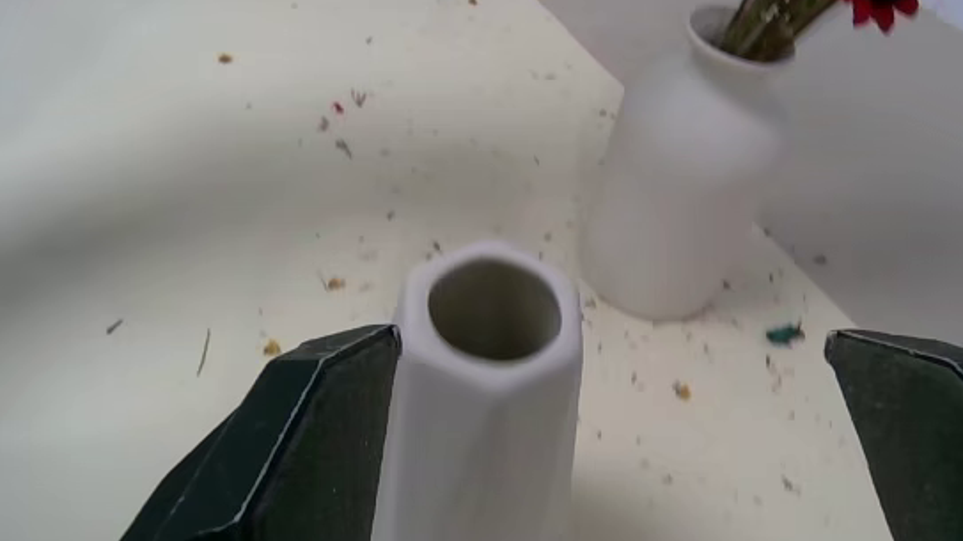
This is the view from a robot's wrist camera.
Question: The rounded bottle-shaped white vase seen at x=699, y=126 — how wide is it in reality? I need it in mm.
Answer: About 69 mm.

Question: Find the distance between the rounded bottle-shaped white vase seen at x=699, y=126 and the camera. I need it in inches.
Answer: Roughly 11.1 in.

